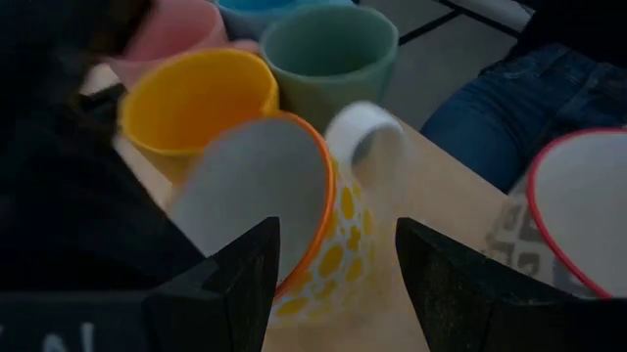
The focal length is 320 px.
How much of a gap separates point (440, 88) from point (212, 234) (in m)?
1.88

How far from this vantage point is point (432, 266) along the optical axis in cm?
8.2

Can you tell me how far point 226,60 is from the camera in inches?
8.23

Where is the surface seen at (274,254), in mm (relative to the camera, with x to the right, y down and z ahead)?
(-12, 22, 92)

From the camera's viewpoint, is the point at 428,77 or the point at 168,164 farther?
the point at 428,77

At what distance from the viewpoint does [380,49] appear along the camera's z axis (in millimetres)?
217

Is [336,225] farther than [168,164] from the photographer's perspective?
No

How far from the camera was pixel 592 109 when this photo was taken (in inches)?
19.02

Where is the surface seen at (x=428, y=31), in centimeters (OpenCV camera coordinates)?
(76.1, -99.9, 212.8)

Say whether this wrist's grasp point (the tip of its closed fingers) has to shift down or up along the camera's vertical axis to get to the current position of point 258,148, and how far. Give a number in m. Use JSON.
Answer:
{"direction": "up", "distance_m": 0.034}

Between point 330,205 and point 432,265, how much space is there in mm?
42

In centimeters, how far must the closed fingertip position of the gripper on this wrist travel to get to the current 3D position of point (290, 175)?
5.5

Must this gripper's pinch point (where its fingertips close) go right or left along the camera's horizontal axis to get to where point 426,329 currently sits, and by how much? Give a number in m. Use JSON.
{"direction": "right", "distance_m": 0.020}

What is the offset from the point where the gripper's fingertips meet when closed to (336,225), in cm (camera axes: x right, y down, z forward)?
(-0.3, -0.2, 0.6)

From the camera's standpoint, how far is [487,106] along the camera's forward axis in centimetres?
57.1

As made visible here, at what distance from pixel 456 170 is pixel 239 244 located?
0.730ft

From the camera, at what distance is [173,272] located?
0.387 ft

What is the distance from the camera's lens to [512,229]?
0.13 m

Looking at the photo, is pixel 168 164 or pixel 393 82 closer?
pixel 168 164

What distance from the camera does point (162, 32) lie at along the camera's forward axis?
258 millimetres

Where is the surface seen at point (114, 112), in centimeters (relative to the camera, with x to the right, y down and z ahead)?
(-34.3, -11.3, 53.4)

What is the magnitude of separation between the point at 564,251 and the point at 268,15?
0.22 meters

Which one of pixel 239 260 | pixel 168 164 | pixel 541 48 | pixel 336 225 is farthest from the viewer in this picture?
pixel 541 48

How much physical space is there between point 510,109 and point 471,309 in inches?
23.23

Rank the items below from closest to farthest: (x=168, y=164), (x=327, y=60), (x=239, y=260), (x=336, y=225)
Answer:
(x=239, y=260) < (x=336, y=225) < (x=168, y=164) < (x=327, y=60)

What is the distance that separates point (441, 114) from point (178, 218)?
1.899 ft

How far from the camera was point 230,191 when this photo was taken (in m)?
0.16
